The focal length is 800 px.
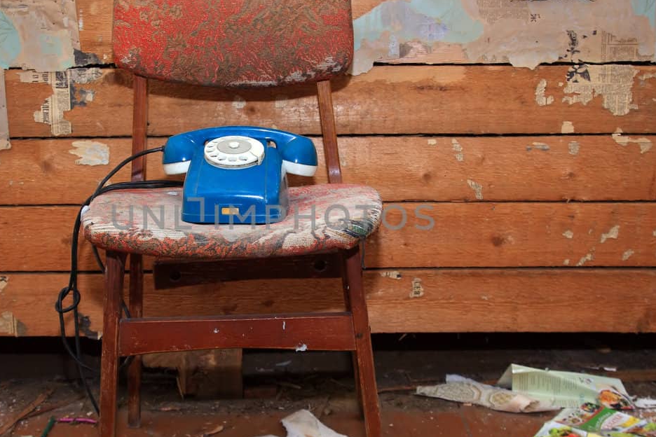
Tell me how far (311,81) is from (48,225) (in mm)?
667

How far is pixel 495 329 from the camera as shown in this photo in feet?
5.97

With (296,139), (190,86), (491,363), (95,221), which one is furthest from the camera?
(491,363)

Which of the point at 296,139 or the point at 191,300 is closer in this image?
the point at 296,139

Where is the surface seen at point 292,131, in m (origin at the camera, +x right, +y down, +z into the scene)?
(-0.08, -0.19, 1.72)

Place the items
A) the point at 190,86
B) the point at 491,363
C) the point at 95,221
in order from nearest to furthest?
the point at 95,221
the point at 190,86
the point at 491,363

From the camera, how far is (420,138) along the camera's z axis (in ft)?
5.65

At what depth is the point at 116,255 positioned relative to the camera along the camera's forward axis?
47.4 inches

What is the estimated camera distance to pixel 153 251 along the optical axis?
3.61 feet

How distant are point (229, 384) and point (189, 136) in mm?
700

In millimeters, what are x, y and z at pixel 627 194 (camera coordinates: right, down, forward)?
(645, -52, 1775)

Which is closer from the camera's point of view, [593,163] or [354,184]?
[354,184]

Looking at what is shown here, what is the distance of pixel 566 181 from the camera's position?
1759 mm

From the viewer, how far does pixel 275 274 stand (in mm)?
1620

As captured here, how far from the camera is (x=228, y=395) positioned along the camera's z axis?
1.81 metres

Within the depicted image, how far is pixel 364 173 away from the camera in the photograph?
1.72 m

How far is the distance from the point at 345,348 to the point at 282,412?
23.1 inches

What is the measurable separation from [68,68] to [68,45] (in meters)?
0.05

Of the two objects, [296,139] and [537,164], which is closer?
[296,139]

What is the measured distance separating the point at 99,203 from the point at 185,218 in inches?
6.4

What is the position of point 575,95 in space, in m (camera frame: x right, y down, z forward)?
(0.52, -0.26, 1.73)

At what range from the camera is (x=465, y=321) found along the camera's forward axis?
5.95 ft

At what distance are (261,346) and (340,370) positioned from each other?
0.81m
